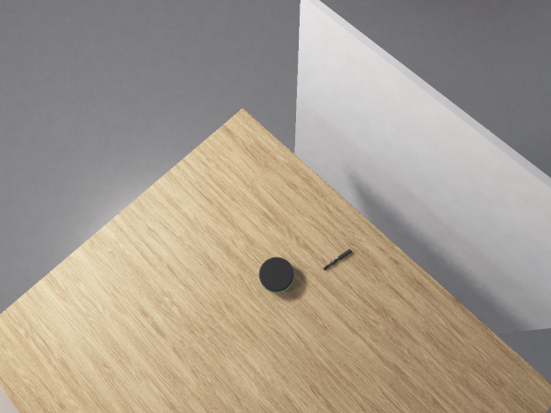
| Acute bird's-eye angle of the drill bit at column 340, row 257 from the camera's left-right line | 34 degrees |
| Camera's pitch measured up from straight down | 19 degrees |
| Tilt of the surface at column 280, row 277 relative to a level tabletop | 0 degrees |
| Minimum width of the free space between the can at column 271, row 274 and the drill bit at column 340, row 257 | 7.4 cm |
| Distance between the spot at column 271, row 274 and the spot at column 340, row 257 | 17.9 cm |
